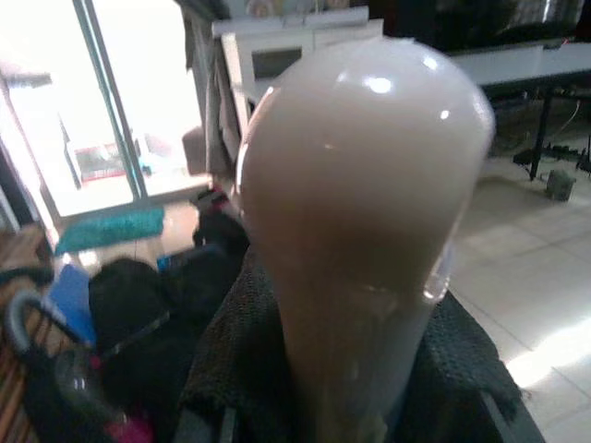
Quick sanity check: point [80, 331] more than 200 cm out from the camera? no
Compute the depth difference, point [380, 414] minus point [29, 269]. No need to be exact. -75 cm
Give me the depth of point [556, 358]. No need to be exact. 98 cm
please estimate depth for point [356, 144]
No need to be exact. 5 cm
